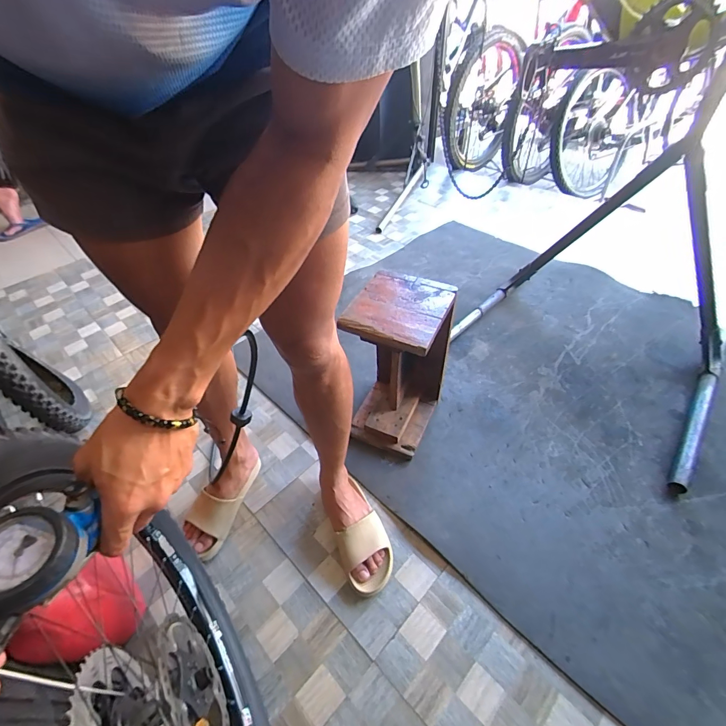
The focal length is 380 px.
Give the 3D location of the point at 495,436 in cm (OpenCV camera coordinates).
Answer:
(37.2, 20.6, 106.5)

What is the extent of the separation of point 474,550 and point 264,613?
469mm

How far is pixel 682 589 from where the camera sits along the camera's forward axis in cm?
78.4

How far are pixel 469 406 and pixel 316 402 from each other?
0.617 meters

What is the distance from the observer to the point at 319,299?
1.755ft

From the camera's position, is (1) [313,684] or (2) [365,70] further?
(1) [313,684]

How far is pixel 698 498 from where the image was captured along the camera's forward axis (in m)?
0.896

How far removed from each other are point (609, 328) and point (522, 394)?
1.560ft

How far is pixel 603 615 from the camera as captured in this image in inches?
30.17

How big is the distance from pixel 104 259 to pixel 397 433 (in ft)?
2.452

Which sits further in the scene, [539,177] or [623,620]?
[539,177]

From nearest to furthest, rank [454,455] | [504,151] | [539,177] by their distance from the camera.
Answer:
1. [454,455]
2. [504,151]
3. [539,177]

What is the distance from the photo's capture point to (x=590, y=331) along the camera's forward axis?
1.377 metres

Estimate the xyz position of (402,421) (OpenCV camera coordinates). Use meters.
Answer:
(0.107, 0.160, 1.048)

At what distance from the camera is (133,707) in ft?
1.395

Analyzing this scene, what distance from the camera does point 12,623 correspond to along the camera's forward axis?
0.874ft

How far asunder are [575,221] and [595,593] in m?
1.812

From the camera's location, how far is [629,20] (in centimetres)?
61.9

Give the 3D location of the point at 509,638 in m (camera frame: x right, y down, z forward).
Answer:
(0.286, 0.537, 0.742)

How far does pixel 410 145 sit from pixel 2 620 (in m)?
2.401

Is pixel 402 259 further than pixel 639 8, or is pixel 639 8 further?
pixel 402 259

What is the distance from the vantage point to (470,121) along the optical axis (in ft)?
7.708

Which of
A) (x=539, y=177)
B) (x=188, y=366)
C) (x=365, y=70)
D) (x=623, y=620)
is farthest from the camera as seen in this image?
(x=539, y=177)
